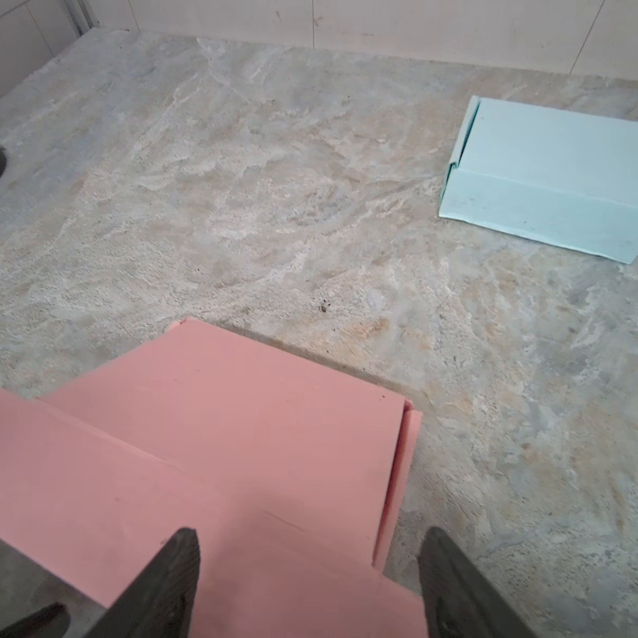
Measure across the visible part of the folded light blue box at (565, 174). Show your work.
True size ≈ 11.4 cm
Edges: (548, 244), (580, 113)
Apparent size = √((580 - 548)² + (244 - 113)²) = 135 px
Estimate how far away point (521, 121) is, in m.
0.310
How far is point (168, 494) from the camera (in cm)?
12.1
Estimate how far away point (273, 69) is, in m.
0.472
